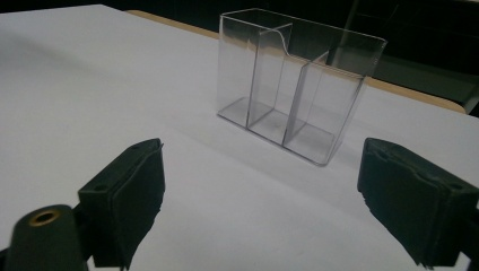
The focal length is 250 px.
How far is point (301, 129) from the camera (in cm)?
21.2
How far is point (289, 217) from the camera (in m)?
0.175
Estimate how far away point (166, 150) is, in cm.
21.9
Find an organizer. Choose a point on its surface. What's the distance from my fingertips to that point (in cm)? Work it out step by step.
Where the fingertips would meet: at (258, 149), depth ≈ 11.2 cm
Organizer: at (296, 63), depth ≈ 18.6 cm
Forward = object depth − fingertip depth = 18.6 − 11.2 = 7.4 cm
Right of the fingertips ≈ 3.5 cm
Down from the fingertips ≈ -6.1 cm
Straight-line distance = √(forward² + right² + down²) = √(7.4² + 3.5² + (-6.1)²) = 10.2 cm
